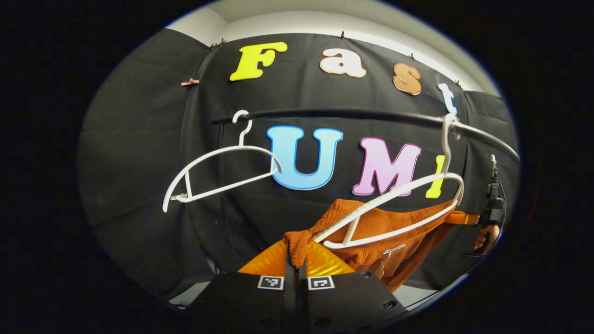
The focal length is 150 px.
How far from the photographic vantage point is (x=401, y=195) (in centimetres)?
64.2

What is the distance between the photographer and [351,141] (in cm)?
61.7

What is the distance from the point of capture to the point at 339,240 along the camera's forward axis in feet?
0.493

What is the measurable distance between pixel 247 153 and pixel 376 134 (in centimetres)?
60.8

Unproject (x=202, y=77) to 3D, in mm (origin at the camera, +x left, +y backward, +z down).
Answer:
(556, -575, -615)

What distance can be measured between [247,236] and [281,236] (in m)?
0.226

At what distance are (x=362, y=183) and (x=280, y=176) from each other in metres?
0.384

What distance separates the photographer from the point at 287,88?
0.594m

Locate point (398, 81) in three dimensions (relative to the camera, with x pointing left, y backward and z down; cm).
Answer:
(-55.7, -52.3, -54.3)

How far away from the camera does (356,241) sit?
149mm

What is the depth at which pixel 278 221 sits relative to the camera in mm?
735

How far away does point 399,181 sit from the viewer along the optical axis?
625 mm

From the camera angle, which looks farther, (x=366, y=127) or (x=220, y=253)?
(x=220, y=253)

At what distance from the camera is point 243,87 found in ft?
1.957

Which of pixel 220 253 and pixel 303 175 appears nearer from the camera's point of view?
pixel 303 175

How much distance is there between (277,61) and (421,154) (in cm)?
93.2

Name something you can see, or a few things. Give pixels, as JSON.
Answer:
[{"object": "orange sweater", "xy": [408, 244]}, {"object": "white hanger", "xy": [394, 204]}]

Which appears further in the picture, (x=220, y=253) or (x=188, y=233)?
(x=220, y=253)
